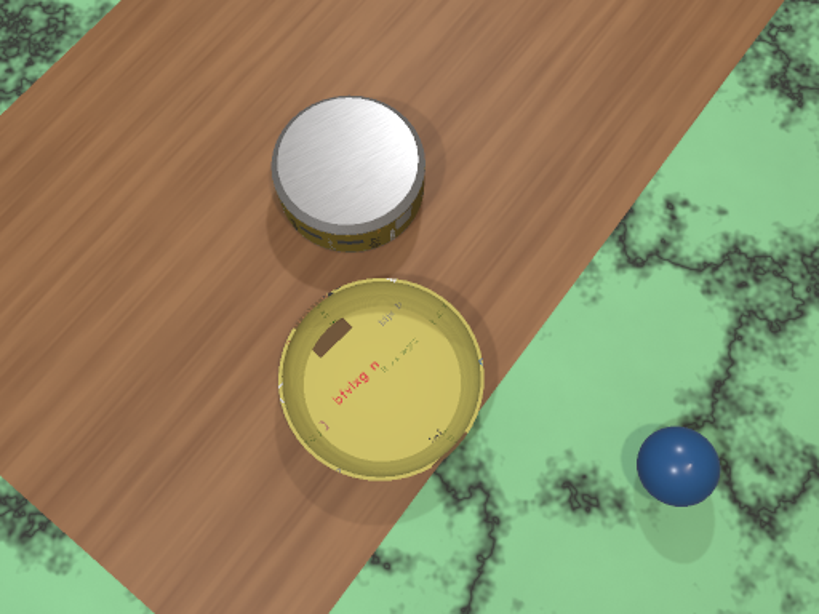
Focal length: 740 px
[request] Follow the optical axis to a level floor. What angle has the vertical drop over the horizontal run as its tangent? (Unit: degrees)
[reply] 74
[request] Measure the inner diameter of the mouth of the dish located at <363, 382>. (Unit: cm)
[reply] 10.3
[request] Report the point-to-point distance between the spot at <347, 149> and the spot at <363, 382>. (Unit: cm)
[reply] 12.8
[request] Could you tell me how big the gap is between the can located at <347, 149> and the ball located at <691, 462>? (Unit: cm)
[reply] 17.3
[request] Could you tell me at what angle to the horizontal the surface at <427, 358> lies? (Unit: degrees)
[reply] 0
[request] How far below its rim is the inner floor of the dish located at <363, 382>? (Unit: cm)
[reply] 1.7
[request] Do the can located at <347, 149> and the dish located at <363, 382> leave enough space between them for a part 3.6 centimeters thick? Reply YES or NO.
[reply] NO
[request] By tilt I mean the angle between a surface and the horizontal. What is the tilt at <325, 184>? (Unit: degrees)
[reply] 0
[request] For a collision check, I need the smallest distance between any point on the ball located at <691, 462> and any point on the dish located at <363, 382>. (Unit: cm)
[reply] 8.4
